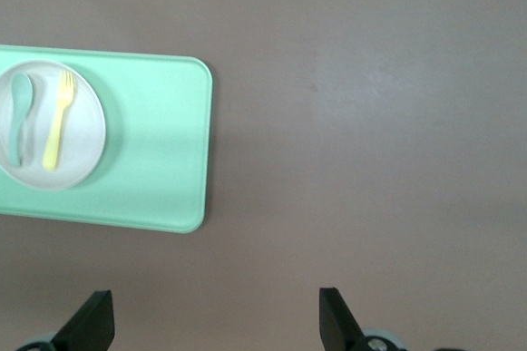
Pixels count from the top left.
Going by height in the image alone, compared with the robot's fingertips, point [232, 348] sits lower.
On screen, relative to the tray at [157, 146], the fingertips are lower.
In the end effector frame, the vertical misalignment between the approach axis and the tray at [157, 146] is 0.05 metres up.
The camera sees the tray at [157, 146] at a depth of 0.54 metres.
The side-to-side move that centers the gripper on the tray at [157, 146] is 0.11 metres to the left.
